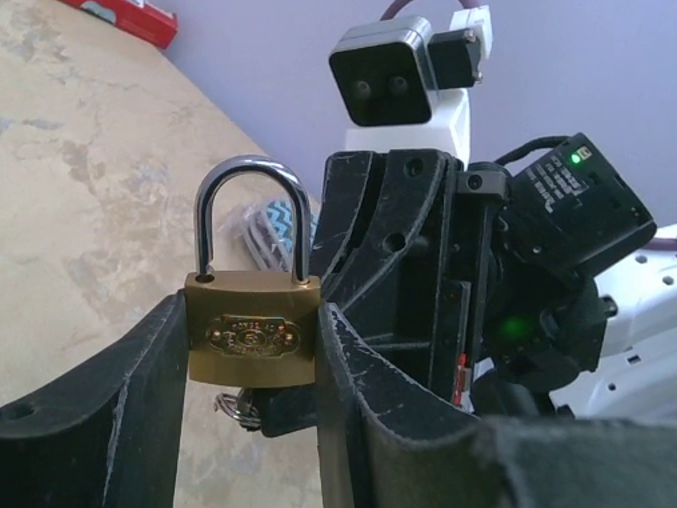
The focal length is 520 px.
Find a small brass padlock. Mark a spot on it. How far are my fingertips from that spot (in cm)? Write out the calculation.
Where the fingertips would meet: at (252, 318), depth ≈ 14.8 cm
Small brass padlock: at (251, 318), depth ≈ 14.0 cm
Ahead = object depth − fingertip depth = 14.0 − 14.8 = -0.8 cm
Right of the fingertips ≈ 0.0 cm
Down from the fingertips ≈ -0.1 cm
Distance = √(ahead² + right² + down²) = √((-0.8)² + 0.0² + (-0.1)²) = 0.8 cm
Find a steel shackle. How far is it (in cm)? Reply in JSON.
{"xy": [203, 227], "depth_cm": 13.7}
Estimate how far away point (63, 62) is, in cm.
61.2
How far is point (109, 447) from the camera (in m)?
0.083
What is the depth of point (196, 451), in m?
0.385
